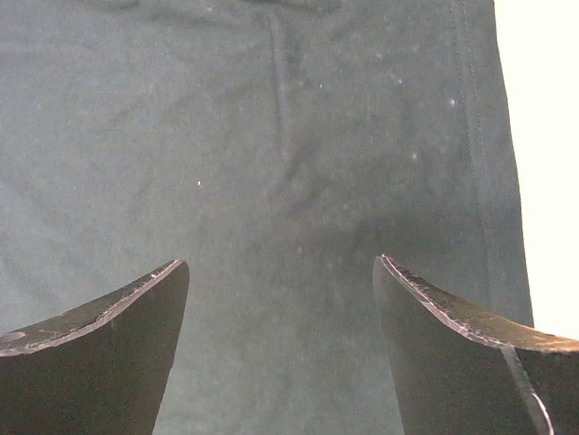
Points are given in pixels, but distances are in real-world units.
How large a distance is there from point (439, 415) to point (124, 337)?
7.8 cm

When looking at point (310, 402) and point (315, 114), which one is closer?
point (315, 114)

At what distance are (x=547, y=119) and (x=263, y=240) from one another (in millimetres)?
159

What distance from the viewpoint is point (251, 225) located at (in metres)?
0.23

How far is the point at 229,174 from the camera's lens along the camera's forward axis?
0.23m

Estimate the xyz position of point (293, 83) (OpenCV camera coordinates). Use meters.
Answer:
(0.002, -0.075, 0.208)

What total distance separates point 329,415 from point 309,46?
22.0cm

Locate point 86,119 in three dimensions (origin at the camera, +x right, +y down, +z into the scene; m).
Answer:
(-0.143, -0.069, 0.261)

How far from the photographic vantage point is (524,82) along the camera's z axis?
0.560 feet

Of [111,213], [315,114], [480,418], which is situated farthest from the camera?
[111,213]

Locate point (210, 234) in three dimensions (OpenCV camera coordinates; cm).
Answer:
(-5.1, 1.1, 24.1)

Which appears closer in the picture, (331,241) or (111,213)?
(331,241)

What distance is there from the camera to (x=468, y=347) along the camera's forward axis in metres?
0.07

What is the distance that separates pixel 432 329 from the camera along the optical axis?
0.09 metres

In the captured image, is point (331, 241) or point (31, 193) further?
point (31, 193)

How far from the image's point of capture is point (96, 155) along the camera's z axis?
26.3 centimetres

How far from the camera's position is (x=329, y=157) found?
0.21 metres

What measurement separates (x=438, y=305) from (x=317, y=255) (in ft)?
0.42

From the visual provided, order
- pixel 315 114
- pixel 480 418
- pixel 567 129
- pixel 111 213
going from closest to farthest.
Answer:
pixel 480 418 < pixel 567 129 < pixel 315 114 < pixel 111 213

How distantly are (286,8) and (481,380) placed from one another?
20.2 cm

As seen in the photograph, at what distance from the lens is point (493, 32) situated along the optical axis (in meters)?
0.17

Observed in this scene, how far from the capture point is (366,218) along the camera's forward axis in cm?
20.5

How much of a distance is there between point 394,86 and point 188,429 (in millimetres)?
272
